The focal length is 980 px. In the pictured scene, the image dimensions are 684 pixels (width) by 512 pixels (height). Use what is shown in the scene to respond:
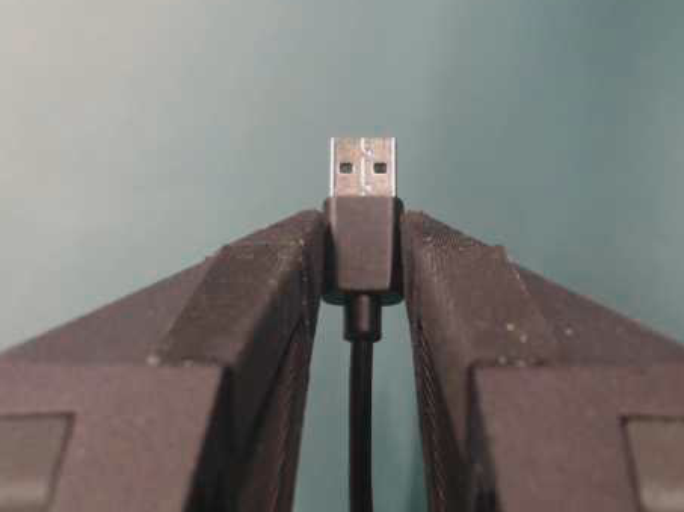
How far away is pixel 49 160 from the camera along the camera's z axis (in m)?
0.190

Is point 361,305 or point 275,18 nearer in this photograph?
point 361,305

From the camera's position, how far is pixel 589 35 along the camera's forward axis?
199 millimetres

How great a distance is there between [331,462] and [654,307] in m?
0.063

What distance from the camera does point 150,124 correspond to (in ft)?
0.637

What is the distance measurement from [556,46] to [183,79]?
0.076m

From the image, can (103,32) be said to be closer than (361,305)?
No

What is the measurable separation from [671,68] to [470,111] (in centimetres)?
4.2

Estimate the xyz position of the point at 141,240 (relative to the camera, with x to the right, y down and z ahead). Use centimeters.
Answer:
(-3.7, -0.3, 18.0)

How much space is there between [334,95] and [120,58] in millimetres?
46

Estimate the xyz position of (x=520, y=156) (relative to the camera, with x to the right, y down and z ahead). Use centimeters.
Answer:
(3.4, -1.9, 18.3)

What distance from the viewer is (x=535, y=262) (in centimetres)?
17.3

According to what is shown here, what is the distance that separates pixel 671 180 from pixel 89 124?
4.43 inches

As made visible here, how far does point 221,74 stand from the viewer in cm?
20.0

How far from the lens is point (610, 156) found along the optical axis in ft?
0.601

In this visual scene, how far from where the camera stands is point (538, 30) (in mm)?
200

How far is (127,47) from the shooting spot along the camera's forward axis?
0.672 ft

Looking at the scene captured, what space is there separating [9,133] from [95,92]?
1.9 centimetres

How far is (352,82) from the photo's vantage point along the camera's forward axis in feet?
0.644

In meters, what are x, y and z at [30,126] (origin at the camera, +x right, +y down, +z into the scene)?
(-0.061, -0.026, 0.194)
